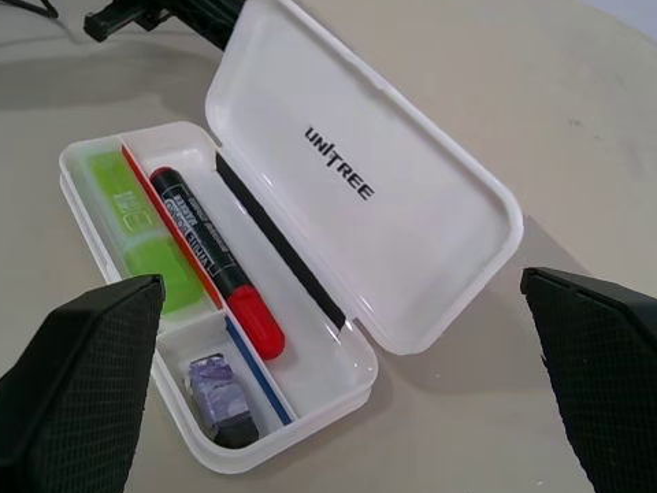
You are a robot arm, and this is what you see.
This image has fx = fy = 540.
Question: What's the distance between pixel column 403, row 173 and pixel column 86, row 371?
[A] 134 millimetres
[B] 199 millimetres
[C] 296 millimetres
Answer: B

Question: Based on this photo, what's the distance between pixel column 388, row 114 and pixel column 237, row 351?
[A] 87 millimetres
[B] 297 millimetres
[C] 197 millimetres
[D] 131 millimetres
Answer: D

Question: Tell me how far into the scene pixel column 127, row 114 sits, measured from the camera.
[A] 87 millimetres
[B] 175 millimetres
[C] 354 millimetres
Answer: C

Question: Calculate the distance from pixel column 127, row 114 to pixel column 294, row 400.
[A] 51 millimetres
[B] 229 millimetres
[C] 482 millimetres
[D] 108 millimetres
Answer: B

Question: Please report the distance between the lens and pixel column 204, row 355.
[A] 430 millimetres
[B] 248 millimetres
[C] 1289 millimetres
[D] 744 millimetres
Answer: B

